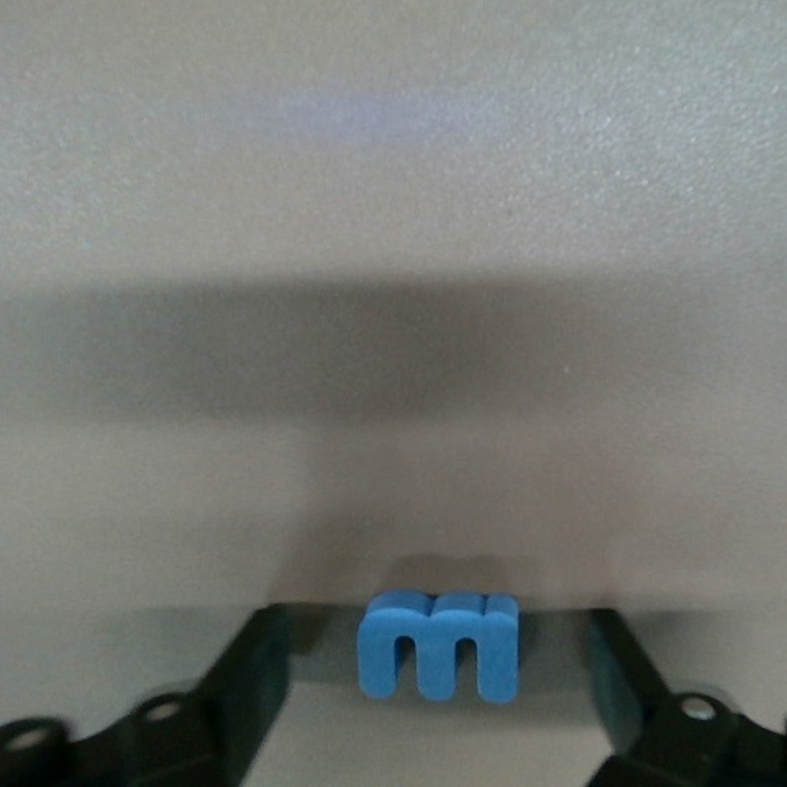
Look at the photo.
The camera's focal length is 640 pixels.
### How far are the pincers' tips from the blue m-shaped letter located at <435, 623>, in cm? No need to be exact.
about 3 cm

